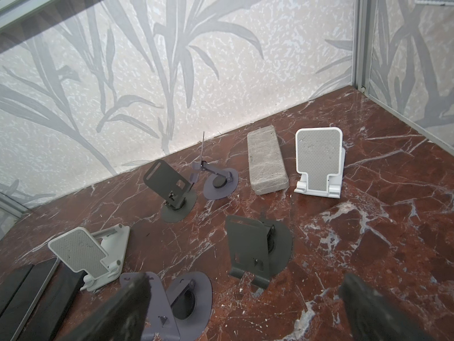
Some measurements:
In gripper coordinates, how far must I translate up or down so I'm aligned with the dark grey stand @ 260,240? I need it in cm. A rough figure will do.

Shift 8 cm down.

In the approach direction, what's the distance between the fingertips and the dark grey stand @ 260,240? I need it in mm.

Around 110 mm forward.

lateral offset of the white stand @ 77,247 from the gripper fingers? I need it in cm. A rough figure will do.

Probably 28 cm left.

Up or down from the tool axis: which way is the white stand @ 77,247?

You'd move down.

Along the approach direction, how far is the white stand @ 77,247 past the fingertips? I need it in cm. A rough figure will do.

About 17 cm, forward only.

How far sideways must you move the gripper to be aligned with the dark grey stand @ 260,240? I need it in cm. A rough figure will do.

Probably 2 cm right.

